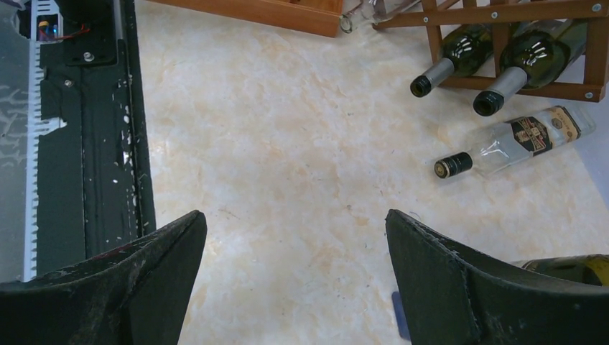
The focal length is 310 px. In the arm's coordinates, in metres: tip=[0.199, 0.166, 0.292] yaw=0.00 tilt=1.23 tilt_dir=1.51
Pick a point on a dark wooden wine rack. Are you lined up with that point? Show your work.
Dark wooden wine rack: at (576, 89)
Going straight down, the gripper lands at: (265, 264)
Offset right in the picture ≈ 0.370 m
Offset up in the picture ≈ 0.203 m
Picture right, in the arm's axes = (cos(yaw), sin(yaw)) = (cos(0.00), sin(0.00)) = (1.000, 0.000)
Picture up, in the arm's axes = (-sin(yaw), cos(yaw)) = (0.000, 1.000)
Move = offset right × picture right + offset up × picture up = 0.370 × (1.000, 0.000) + 0.203 × (0.000, 1.000) = (0.370, 0.203) m
Goal = tip + move = (0.199, 0.166) + (0.370, 0.203) = (0.569, 0.369) m
Length of the move = √(0.370² + 0.203²) = 0.422 m
Lined up (within 0.02 m)? 0.422 ≥ 0.02, so no
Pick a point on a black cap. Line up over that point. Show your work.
Black cap: at (457, 163)
Going straight down, the gripper lands at: (265, 264)
Offset right in the picture ≈ 0.268 m
Offset up in the picture ≈ 0.140 m
Picture right, in the arm's axes = (cos(yaw), sin(yaw)) = (cos(0.00), sin(0.00)) = (1.000, 0.000)
Picture up, in the arm's axes = (-sin(yaw), cos(yaw)) = (0.000, 1.000)
Move = offset right × picture right + offset up × picture up = 0.268 × (1.000, 0.000) + 0.140 × (0.000, 1.000) = (0.268, 0.140) m
Goal = tip + move = (0.199, 0.166) + (0.268, 0.140) = (0.467, 0.306) m
Length of the move = √(0.268² + 0.140²) = 0.302 m
Lined up before moving (within 0.02 m)? 0.302 ≥ 0.02, so no
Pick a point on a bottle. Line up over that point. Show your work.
Bottle: at (513, 140)
Going straight down, the gripper lands at: (265, 264)
Offset right in the picture ≈ 0.350 m
Offset up in the picture ≈ 0.173 m
Picture right, in the arm's axes = (cos(yaw), sin(yaw)) = (cos(0.00), sin(0.00)) = (1.000, 0.000)
Picture up, in the arm's axes = (-sin(yaw), cos(yaw)) = (0.000, 1.000)
Move = offset right × picture right + offset up × picture up = 0.350 × (1.000, 0.000) + 0.173 × (0.000, 1.000) = (0.350, 0.173) m
Goal = tip + move = (0.199, 0.166) + (0.350, 0.173) = (0.549, 0.339) m
Length of the move = √(0.350² + 0.173²) = 0.390 m
Lined up before moving (within 0.02 m)? 0.390 ≥ 0.02, so no
